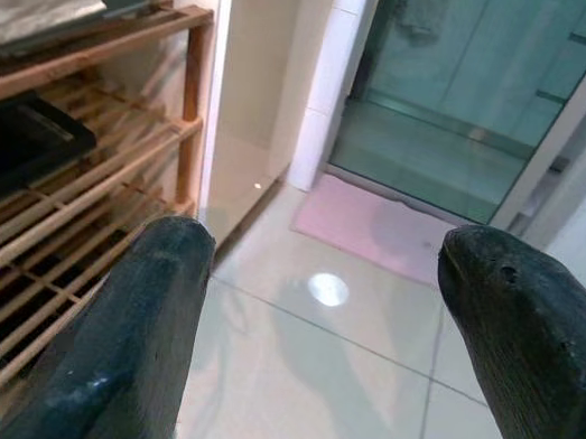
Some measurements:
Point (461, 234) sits 9 cm from the camera.
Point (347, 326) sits 107 cm from the camera.
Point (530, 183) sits 133 cm from the camera.
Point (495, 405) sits 8 cm from the camera.
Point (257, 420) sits 88 cm from the camera.
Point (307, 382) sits 95 cm from the camera.
